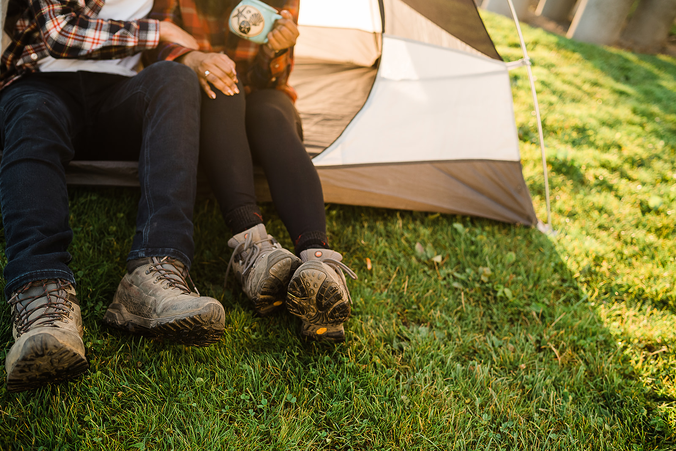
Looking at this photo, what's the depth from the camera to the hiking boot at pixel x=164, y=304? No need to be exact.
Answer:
110 cm
